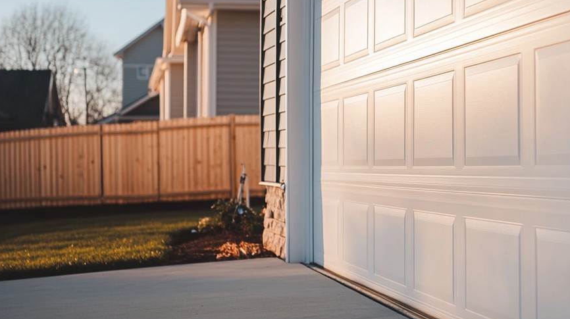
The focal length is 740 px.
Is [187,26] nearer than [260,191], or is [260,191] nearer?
[260,191]

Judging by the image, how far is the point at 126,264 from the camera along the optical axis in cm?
740

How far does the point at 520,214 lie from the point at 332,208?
10.2 feet

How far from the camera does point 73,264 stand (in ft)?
24.1

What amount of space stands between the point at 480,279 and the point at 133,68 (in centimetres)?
3691

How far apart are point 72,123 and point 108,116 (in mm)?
4965

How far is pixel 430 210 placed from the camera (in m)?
4.48

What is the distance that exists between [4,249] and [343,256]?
4.69 metres

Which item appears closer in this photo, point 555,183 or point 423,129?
point 555,183

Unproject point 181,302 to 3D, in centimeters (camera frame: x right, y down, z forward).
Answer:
(-74, 103, 534)

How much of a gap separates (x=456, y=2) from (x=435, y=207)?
1212 millimetres

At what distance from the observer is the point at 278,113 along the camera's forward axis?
757 centimetres

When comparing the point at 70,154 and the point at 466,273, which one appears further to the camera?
the point at 70,154

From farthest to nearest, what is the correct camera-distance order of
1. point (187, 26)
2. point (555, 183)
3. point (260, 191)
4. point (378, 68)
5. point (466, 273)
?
point (187, 26) > point (260, 191) > point (378, 68) > point (466, 273) > point (555, 183)

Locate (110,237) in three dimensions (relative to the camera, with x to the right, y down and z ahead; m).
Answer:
(-2.26, 1.01, 9.76)

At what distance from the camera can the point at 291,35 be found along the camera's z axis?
7.09 metres

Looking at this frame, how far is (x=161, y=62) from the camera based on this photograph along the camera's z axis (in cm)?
2325

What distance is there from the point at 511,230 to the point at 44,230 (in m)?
9.15

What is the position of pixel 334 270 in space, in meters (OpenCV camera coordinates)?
(0.44, 0.98, 6.45)

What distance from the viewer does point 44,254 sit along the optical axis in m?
8.25

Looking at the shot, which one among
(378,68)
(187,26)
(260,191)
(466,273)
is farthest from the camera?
(187,26)

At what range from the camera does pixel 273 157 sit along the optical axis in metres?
7.76

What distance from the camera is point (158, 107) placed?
31948 mm
